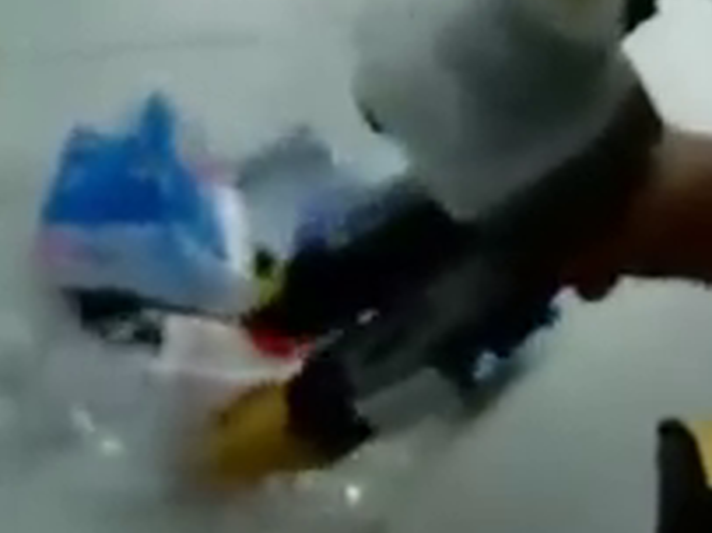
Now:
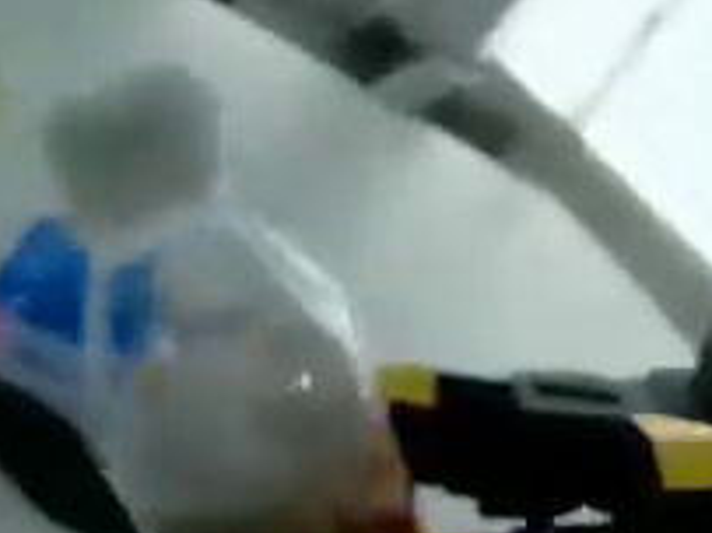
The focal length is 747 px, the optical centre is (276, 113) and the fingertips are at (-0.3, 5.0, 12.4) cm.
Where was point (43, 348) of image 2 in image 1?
[110, 241]
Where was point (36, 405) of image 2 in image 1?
[117, 292]
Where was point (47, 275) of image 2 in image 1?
[94, 177]
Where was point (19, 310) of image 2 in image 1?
[77, 218]
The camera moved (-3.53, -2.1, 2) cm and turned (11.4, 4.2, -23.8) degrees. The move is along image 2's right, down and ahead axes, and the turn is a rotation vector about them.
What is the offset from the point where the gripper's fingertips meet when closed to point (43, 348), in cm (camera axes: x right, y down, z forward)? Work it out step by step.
Match in image 1: (110, 241)
Lens distortion: too large to triangulate
Estimated depth ≈ 28.9 cm
Right of the camera ≈ -9.7 cm
Down from the camera ≈ 9.8 cm
Offset = (right, down, depth) - fingertips = (-9.7, 9.8, 28.9) - (-0.3, 5.0, 12.4) = (-9.4, 4.8, 16.5) cm
Between the fingers? no
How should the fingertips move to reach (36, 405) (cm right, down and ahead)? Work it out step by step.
Match in image 1: (117, 292)
Lens distortion: too large to triangulate
Estimated depth ≈ 30.5 cm
Right of the camera ≈ -10.8 cm
Down from the camera ≈ 13.1 cm
Offset = (right, down, depth) - fingertips = (-10.8, 13.1, 30.5) - (-0.3, 5.0, 12.4) = (-10.5, 8.1, 18.1) cm
Between the fingers? no
